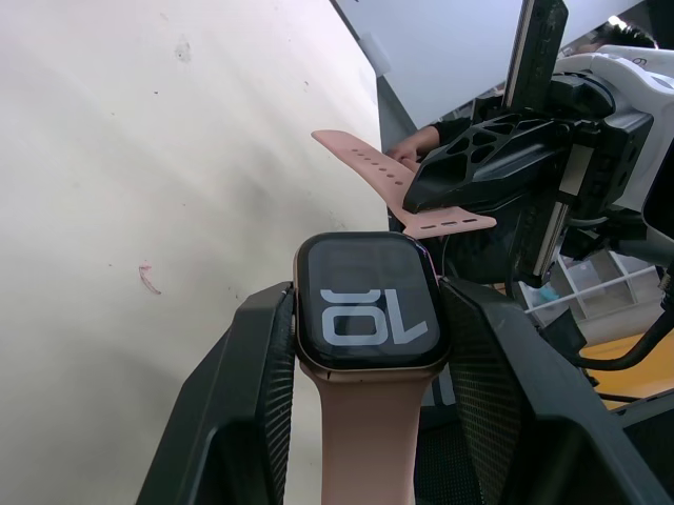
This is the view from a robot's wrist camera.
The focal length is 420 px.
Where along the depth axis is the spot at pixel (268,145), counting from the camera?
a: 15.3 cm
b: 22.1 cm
b

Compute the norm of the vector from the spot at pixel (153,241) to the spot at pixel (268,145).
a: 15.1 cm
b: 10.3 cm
b

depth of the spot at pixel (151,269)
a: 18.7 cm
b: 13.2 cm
b

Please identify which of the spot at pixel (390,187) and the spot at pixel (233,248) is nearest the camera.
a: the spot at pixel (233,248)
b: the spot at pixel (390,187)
b

